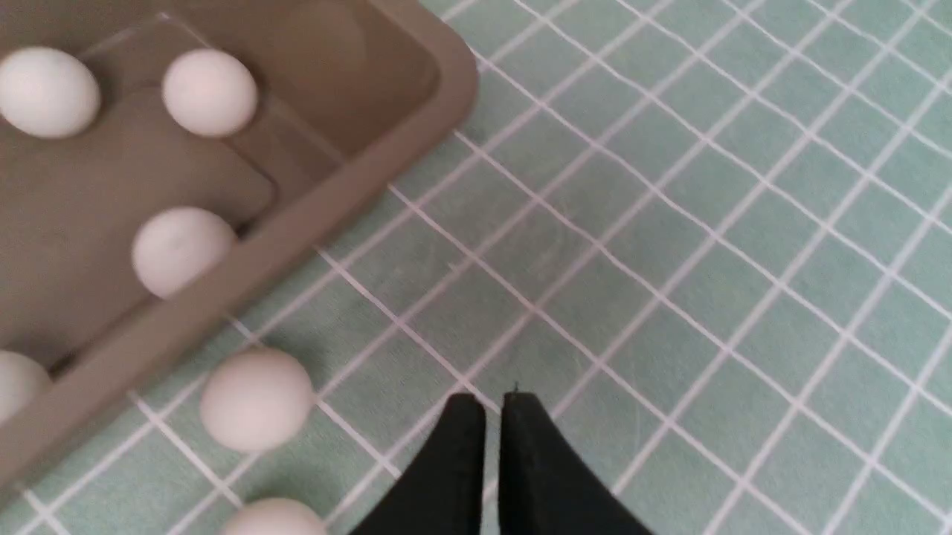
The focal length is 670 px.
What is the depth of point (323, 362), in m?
0.282
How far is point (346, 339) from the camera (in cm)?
28.8
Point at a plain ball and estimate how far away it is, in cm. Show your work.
Position in the image: (47, 82)
Edge pixels: (50, 48), (50, 137)
Span in pixels = 137 − 48 = 89 px
Actual span ≈ 3.9 cm
Distance from the camera = focal length × actual span ÷ span in pixels = 670 × 3.9 ÷ 89 = 29.4 cm
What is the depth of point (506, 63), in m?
0.367
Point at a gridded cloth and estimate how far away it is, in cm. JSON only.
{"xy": [659, 250], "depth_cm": 32.7}
